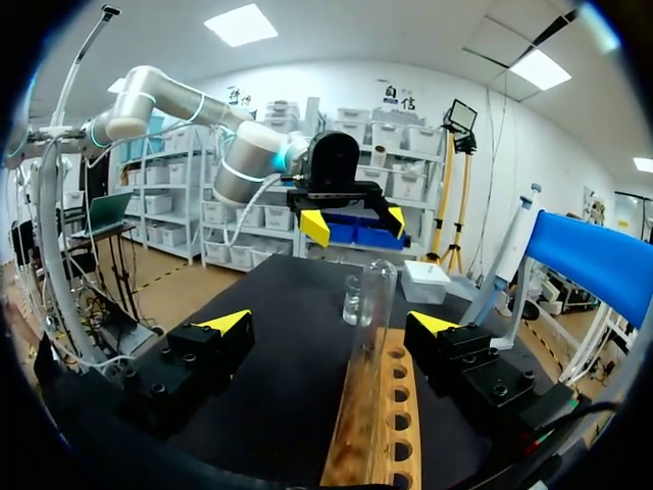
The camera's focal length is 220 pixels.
Next: the point at (x=450, y=236) or the point at (x=504, y=296), which is closer to the camera?
=> the point at (x=504, y=296)
From where the camera sits, does the point at (x=173, y=244) lie nearer than the point at (x=345, y=71)? Write 1 for yes and 0 for no.
=> 0
What's the distance to the point at (x=182, y=309) from the camera position (m)?
=> around 1.39 m
